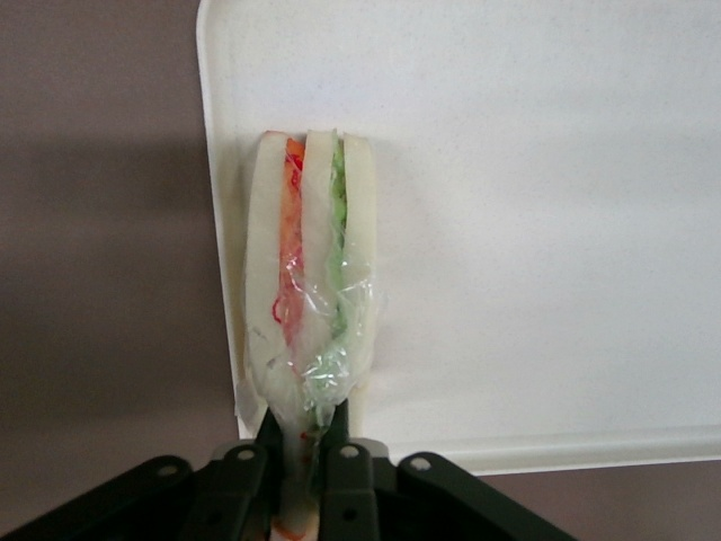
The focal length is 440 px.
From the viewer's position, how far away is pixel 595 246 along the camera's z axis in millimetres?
232

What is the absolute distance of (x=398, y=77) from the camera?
194 mm

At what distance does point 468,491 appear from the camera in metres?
0.10

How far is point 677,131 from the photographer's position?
214mm

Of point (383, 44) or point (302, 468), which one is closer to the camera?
point (302, 468)

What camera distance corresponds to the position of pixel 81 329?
0.22 metres

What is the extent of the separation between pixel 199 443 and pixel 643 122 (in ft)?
0.96

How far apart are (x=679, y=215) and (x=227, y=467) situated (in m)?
0.25

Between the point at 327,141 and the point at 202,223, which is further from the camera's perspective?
the point at 202,223

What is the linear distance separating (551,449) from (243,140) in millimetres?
260

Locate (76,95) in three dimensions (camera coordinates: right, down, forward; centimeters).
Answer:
(-12.3, -7.8, 18.6)

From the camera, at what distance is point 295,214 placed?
0.528 feet

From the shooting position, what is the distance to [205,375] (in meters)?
0.24

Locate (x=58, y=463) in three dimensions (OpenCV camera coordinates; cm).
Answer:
(-17.7, 10.9, 25.2)

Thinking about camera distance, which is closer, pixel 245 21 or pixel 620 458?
pixel 245 21

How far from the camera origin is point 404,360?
0.806 feet

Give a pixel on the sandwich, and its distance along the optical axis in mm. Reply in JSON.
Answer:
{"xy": [309, 294], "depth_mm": 143}

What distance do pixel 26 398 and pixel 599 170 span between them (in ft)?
1.06
